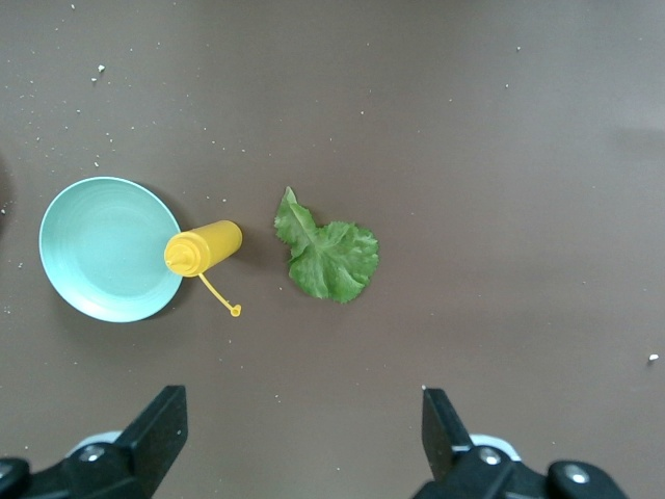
[request] Drawing a vertical divider line midway between the green lettuce leaf and the yellow squeeze bottle at column 194, row 250, which side of it is the yellow squeeze bottle at column 194, row 250 on, right or left?
[reply] left
[request] If this photo were mirrored horizontally, on which side of the gripper would the yellow squeeze bottle at column 194, row 250 appear, left or right?
[reply] right
